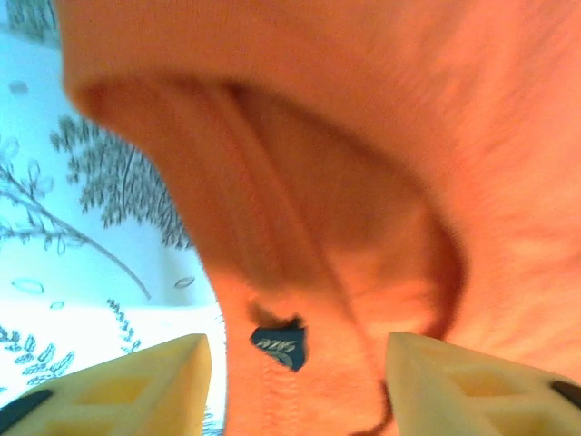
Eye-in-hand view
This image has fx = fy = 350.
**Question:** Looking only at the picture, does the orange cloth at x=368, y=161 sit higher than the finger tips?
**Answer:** yes

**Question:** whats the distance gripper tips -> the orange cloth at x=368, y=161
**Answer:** 5.3 cm

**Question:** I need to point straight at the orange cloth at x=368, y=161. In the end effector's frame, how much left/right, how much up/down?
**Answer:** right 1.8 cm, up 4.4 cm

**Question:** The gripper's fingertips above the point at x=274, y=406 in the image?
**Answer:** yes

